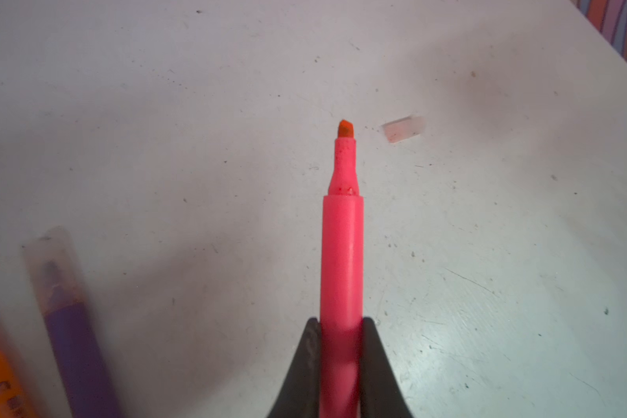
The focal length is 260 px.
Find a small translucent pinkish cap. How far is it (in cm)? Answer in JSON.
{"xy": [403, 129], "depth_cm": 23.4}
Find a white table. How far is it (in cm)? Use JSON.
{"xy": [120, 96], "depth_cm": 18.7}
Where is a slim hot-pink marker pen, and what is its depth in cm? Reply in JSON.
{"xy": [342, 248], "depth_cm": 8.7}
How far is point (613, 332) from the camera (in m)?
0.234
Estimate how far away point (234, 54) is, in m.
0.226
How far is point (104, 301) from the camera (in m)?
0.147
